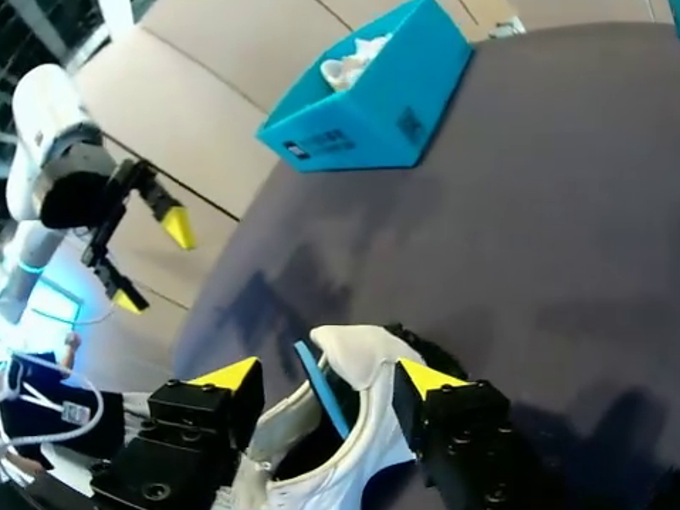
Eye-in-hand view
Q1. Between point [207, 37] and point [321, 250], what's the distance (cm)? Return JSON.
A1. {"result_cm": 174.5}

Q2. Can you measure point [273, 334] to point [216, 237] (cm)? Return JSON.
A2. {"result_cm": 128.6}

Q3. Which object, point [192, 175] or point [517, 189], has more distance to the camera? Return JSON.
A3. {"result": "point [192, 175]"}

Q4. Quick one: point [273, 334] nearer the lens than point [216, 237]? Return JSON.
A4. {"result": true}

